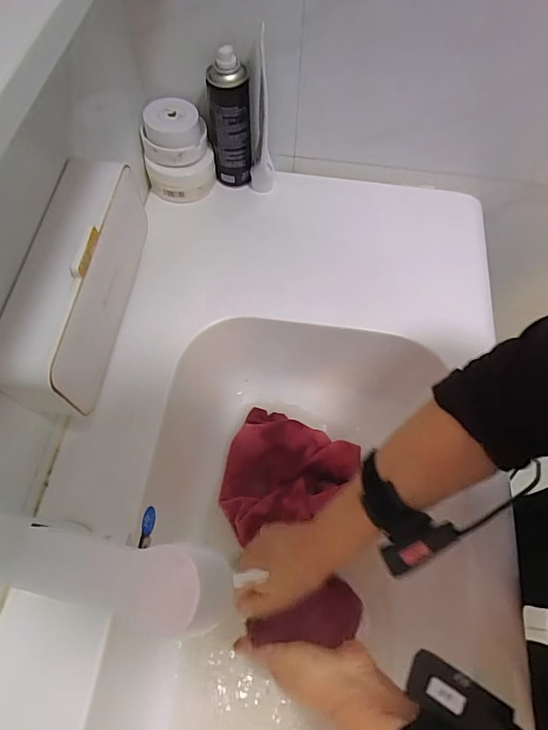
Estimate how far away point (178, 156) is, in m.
0.58
